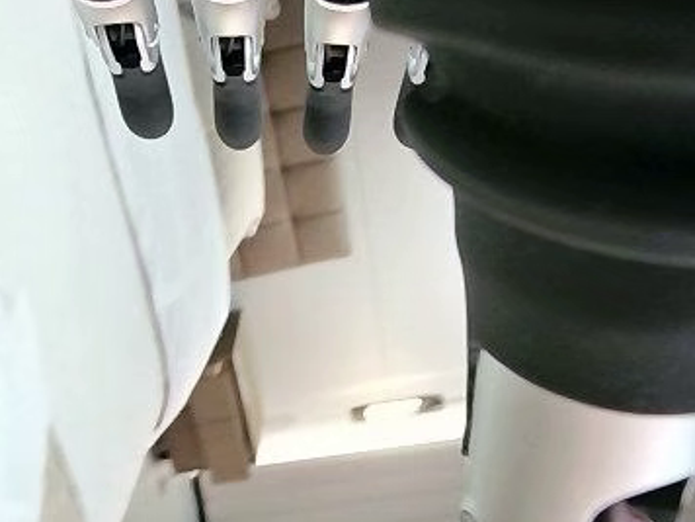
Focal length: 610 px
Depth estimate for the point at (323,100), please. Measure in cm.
about 16 cm
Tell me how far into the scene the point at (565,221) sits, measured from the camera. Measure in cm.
about 7 cm
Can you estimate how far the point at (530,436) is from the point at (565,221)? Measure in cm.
about 5 cm
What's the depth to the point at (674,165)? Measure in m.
about 0.06 m
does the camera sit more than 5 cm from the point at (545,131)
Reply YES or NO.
YES
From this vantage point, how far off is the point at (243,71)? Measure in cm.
about 16 cm
